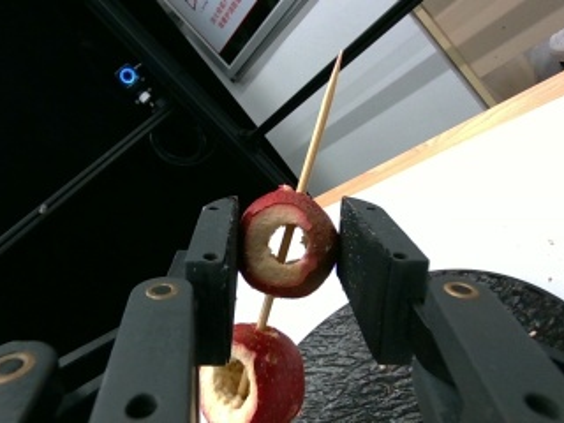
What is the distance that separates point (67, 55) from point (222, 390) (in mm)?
1664

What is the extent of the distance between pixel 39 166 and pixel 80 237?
0.276m

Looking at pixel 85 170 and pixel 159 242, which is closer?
pixel 85 170

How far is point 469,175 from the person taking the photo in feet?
1.079

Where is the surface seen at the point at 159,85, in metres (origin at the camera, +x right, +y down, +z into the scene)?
(-0.515, -0.529, 1.573)

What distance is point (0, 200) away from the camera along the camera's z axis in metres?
1.154

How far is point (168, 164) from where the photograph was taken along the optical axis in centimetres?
157.1

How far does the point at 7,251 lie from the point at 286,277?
1.311 m

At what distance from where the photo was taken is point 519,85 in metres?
1.679

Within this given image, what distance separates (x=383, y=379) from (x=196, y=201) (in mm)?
1465

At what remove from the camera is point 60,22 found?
142.0cm

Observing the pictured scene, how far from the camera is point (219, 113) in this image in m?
1.625

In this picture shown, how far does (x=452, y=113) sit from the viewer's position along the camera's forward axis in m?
1.582

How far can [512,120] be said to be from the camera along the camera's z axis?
34.6cm

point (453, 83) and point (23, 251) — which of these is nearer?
point (23, 251)

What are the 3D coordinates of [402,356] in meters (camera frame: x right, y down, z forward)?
(0.025, 0.031, 0.082)

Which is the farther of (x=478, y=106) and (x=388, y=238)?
(x=478, y=106)

